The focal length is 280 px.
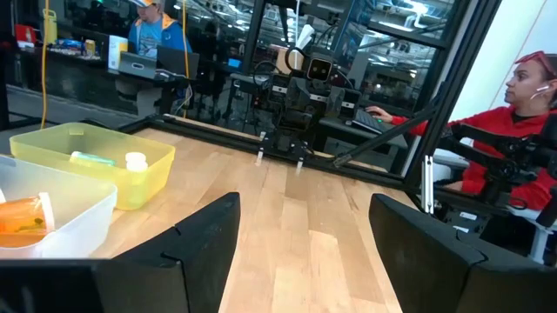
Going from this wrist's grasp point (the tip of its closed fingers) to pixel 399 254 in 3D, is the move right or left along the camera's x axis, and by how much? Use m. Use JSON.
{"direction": "right", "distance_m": 0.025}

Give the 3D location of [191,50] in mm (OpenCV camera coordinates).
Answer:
(-816, -990, 2546)

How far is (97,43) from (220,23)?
4.309ft

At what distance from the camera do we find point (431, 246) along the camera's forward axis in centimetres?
6.9

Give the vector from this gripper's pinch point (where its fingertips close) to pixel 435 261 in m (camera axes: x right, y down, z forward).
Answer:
(0.027, 0.005, -0.042)

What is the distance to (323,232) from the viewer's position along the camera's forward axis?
469mm

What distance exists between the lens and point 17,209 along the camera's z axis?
0.966 ft

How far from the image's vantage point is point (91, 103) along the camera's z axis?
10.656 ft

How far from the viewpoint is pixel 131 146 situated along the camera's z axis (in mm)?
491

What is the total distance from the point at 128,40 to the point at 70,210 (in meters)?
2.18

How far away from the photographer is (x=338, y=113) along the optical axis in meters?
0.55

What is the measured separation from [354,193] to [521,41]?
3.48 m

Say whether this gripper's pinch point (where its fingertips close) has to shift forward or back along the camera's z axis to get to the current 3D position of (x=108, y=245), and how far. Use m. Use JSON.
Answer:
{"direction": "forward", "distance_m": 0.218}

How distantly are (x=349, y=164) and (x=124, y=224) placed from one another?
0.62 metres

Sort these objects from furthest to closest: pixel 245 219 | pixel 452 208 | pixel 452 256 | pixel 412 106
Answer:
pixel 412 106
pixel 452 208
pixel 245 219
pixel 452 256

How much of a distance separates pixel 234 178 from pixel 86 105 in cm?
363.3

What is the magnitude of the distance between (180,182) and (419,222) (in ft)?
1.60

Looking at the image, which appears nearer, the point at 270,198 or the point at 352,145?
the point at 270,198

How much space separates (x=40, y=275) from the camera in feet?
0.11

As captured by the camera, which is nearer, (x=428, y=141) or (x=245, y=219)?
(x=245, y=219)

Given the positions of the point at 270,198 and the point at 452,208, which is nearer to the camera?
the point at 270,198

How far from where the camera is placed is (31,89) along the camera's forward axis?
10.519 feet

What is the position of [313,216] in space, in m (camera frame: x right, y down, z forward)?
(0.060, 0.103, 0.517)

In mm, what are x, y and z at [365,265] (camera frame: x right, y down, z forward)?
(123, 155, 412)

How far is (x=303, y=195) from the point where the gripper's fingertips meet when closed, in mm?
486

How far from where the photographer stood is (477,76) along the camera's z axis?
309.5 centimetres

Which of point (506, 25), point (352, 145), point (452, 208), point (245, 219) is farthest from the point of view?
point (506, 25)
